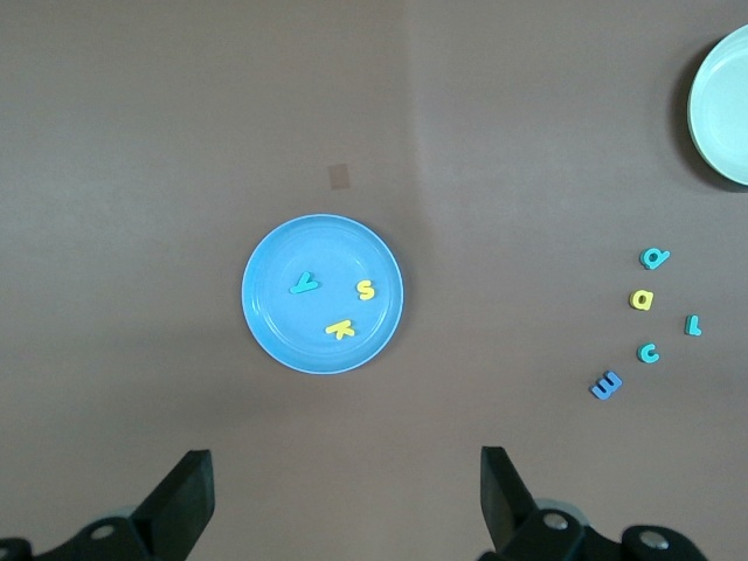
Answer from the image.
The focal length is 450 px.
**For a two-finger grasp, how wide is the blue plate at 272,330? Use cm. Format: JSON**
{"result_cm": 20.0}

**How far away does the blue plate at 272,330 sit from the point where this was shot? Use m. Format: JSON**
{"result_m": 0.573}

